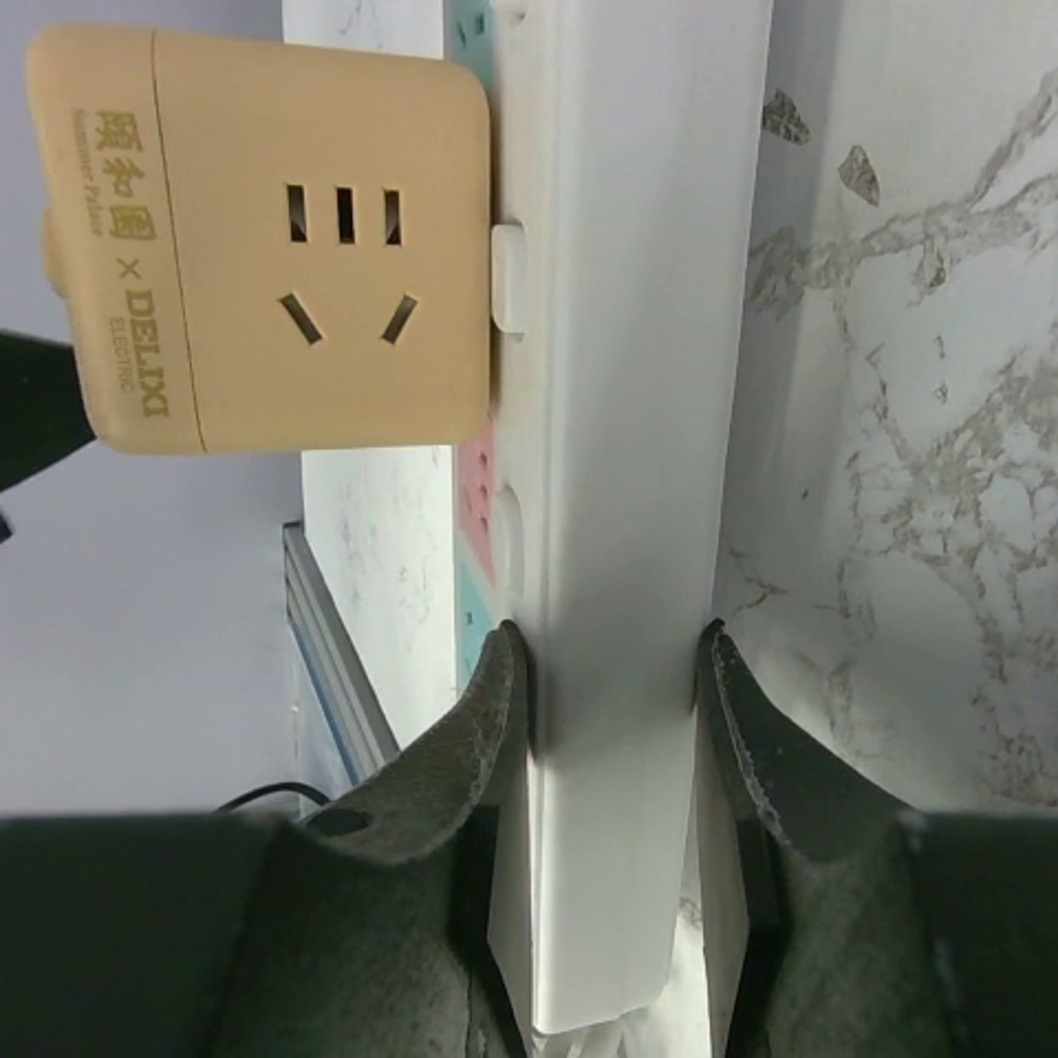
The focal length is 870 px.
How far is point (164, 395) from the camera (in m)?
0.118
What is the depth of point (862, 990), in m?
0.049
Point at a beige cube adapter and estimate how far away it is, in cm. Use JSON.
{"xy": [267, 225], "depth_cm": 11.4}
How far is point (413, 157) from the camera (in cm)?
11.8
